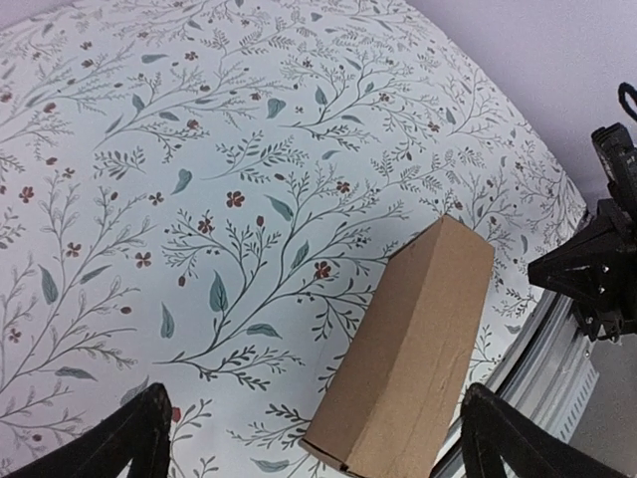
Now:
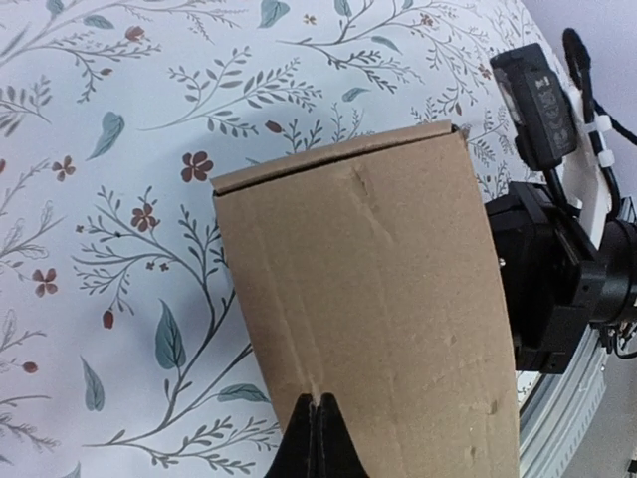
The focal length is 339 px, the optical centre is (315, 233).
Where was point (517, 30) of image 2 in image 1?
[468, 88]
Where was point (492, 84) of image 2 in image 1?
[440, 135]
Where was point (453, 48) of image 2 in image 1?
[405, 114]
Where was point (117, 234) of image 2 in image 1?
[190, 234]
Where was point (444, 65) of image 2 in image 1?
[397, 127]
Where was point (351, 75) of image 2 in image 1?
[328, 143]
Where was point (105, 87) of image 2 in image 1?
[178, 155]
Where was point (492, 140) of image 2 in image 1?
[439, 175]
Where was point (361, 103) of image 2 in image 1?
[335, 159]
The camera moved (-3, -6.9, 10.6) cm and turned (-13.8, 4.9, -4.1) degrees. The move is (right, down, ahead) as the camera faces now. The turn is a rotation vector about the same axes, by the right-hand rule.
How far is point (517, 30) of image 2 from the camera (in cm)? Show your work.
In image 1: (468, 88)
Lens distortion: too large to triangulate
Depth: about 33.5 cm
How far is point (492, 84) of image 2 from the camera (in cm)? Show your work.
In image 1: (440, 135)
Lens distortion: too large to triangulate
Depth: about 27.4 cm
